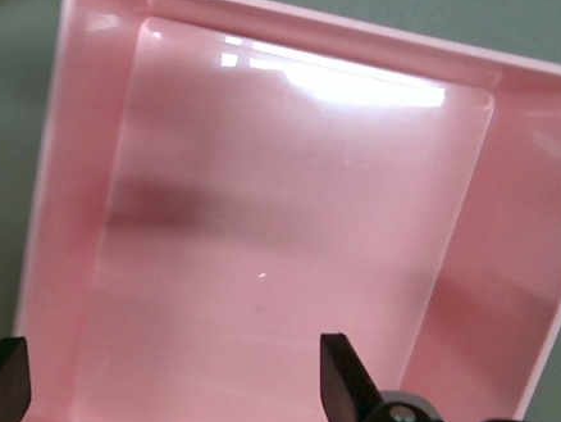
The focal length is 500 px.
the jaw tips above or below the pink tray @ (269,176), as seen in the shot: below
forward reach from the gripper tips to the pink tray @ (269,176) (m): 0.15
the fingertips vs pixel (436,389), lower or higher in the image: higher
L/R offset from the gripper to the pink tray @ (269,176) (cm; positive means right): 5
